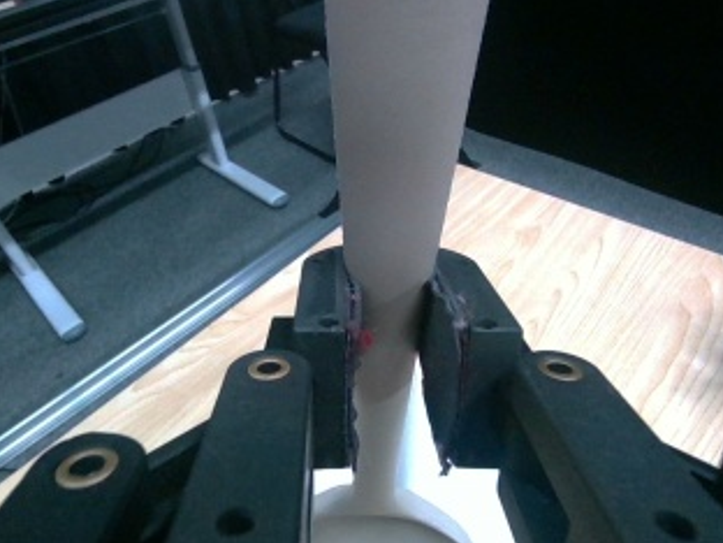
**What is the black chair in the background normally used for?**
Sitting on

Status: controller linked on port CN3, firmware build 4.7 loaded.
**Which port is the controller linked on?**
CN3

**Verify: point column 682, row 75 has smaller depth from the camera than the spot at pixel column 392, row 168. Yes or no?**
No

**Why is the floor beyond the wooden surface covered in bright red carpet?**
It isn't red; the carpet is grey.

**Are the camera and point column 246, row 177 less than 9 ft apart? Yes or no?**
Yes

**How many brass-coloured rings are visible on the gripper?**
Three

